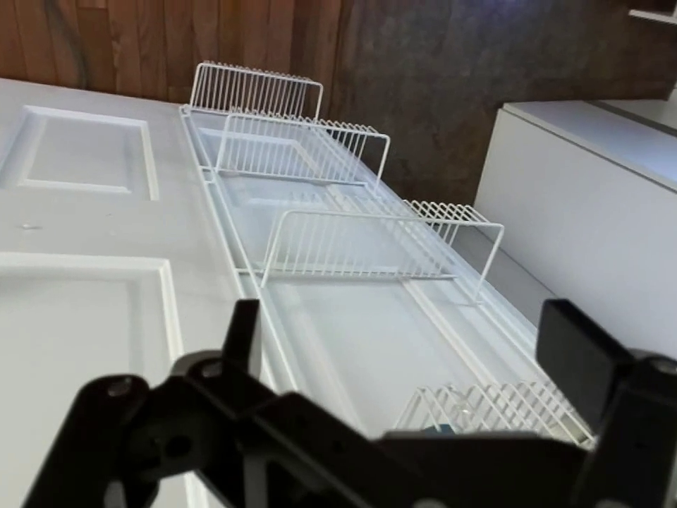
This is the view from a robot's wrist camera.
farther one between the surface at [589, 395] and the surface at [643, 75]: the surface at [643, 75]
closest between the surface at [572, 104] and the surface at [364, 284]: the surface at [364, 284]
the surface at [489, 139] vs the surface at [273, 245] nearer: the surface at [273, 245]
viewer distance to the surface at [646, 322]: 42 inches
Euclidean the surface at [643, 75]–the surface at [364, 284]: 56 inches
